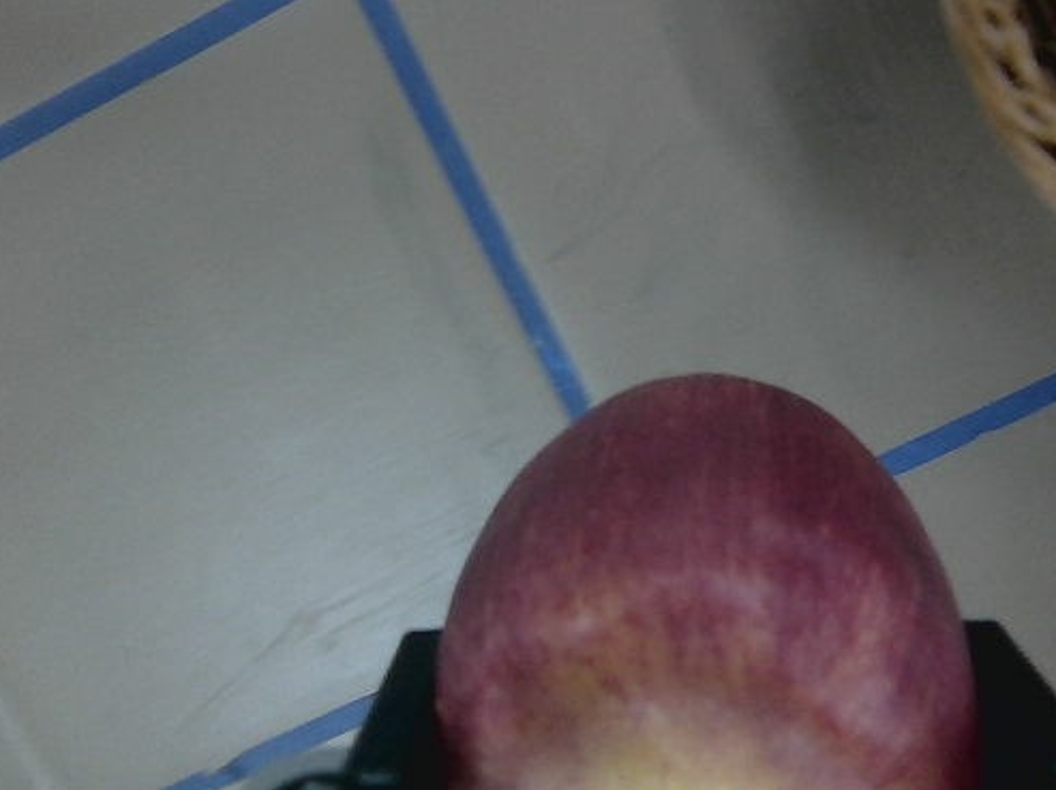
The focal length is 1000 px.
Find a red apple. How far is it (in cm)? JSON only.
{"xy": [710, 609], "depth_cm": 11.8}
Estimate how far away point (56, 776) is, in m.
0.377
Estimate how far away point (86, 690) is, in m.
0.370
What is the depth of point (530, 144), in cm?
33.3
